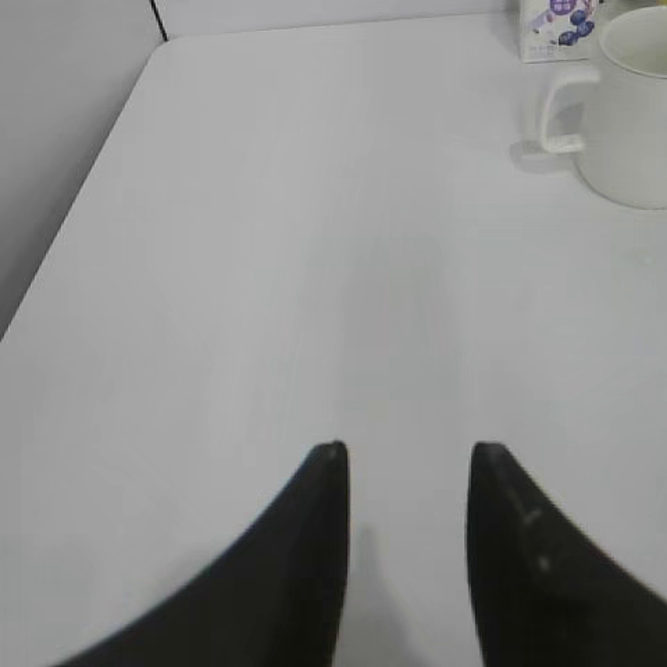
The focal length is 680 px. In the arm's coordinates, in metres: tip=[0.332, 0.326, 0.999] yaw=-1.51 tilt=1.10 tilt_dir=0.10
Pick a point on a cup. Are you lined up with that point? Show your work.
Cup: pixel (660, 104)
Going straight down, the gripper lands: below the picture
Offset right in the picture ≈ 0.129 m
Offset up in the picture ≈ 0.264 m
Picture right, in the arm's axes = (cos(yaw), sin(yaw)) = (cos(-1.51), sin(-1.51)) = (0.061, -0.998)
Picture up, in the arm's axes = (-sin(yaw), cos(yaw)) = (0.998, 0.061)
Move = offset right * picture right + offset up * picture up = 0.129 * (0.061, -0.998) + 0.264 * (0.998, 0.061) = (0.271, -0.113) m
Goal = tip + move = (0.332, 0.326) + (0.271, -0.113) = (0.603, 0.213) m
Length of the move = sqrt(0.271^2 + (-0.113)^2) = 0.294 m
Lined up (within 0.02 m)? 0.294 >= 0.02, so no
